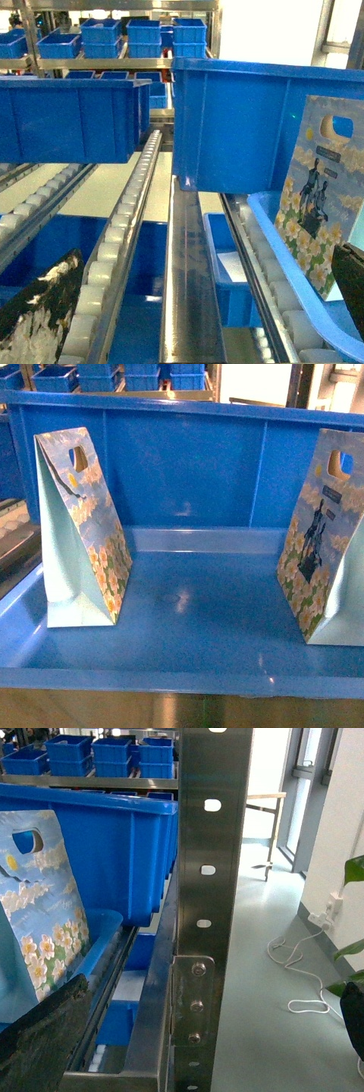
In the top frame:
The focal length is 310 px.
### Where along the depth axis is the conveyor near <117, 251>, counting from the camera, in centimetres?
33.4 centimetres

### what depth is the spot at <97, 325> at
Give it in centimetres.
25.8 centimetres

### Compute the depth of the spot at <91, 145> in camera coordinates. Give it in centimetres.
63.3 centimetres

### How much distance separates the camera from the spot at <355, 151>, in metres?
0.227 metres

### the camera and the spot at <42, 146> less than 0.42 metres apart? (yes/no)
no

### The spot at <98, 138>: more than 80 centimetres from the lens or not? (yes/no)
no

